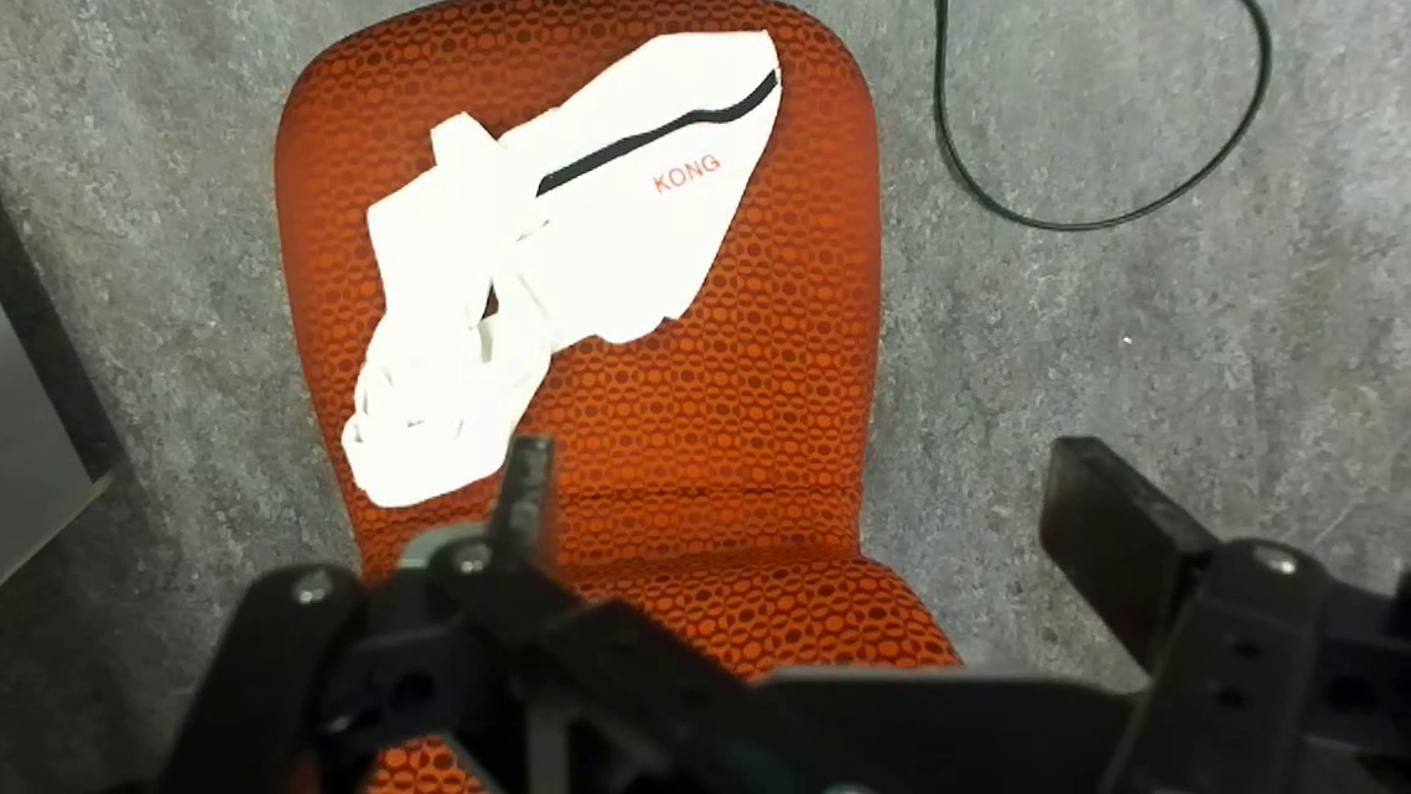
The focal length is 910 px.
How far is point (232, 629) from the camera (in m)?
0.10
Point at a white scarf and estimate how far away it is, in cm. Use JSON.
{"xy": [581, 243], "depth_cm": 73.9}
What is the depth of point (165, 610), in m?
1.48
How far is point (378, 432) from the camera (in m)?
0.77
